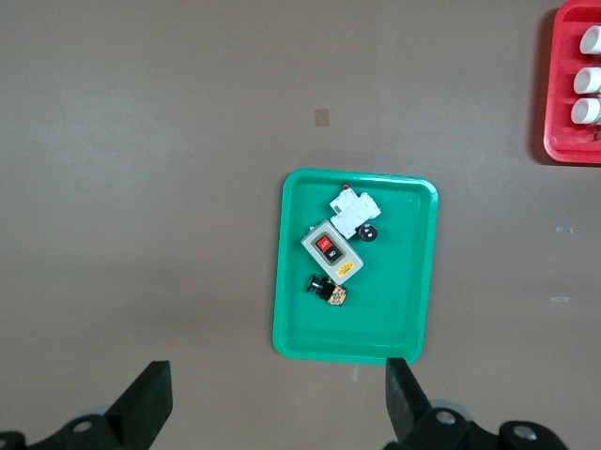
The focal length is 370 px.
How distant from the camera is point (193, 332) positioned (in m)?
0.658

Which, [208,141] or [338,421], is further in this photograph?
[338,421]

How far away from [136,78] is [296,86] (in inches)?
10.76

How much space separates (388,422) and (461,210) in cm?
41.4

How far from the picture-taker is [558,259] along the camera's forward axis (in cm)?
64.8

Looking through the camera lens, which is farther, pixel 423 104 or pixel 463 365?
pixel 463 365

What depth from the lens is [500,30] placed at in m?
0.612

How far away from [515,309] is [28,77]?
94.7 cm

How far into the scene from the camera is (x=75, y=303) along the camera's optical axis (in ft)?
2.142

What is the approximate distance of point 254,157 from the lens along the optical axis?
0.630m

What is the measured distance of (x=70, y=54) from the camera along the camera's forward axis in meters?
0.614

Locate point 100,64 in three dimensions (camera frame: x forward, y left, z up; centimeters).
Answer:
(61.5, 34.6, 28.2)

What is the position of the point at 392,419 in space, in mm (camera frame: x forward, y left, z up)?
(137, -34, -72)

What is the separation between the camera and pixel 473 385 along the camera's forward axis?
0.668 metres

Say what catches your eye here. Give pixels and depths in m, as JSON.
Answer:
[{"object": "green tray", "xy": [375, 329], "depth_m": 0.655}]

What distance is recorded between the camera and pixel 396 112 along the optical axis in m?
0.623

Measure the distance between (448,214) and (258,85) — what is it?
39.8 centimetres
